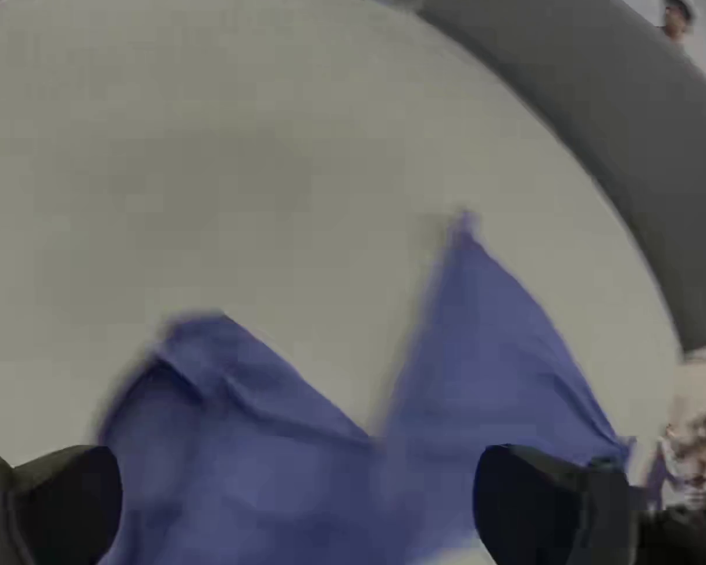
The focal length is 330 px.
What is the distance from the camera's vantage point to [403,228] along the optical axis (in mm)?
327

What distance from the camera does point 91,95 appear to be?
0.272m

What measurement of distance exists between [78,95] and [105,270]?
0.281m

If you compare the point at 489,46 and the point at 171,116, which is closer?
the point at 171,116

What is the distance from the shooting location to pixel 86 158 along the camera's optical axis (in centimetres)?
22.9

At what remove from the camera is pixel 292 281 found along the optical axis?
253 millimetres

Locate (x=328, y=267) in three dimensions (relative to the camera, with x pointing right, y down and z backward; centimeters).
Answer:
(-2.0, -1.2, -27.2)

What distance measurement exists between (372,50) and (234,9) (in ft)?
1.089

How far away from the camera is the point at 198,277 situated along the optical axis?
224mm

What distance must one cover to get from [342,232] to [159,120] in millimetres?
233

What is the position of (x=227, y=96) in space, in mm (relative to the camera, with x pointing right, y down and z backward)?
(-146, -232, -345)

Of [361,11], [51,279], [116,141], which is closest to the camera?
[51,279]

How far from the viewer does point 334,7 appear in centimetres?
78.4

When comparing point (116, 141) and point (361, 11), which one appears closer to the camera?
point (116, 141)

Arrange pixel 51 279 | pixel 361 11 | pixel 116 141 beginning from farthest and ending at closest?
pixel 361 11 > pixel 116 141 > pixel 51 279

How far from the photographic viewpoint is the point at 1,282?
14.9cm

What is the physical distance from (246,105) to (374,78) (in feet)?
0.902

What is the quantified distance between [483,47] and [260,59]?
36.24 inches

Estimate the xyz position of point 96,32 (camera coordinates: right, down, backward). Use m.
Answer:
(-0.438, -0.470, -0.357)

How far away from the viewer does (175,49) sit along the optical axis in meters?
0.378

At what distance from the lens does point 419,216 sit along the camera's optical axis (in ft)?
1.134

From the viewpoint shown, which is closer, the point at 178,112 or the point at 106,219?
the point at 106,219

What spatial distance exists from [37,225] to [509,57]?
4.128ft
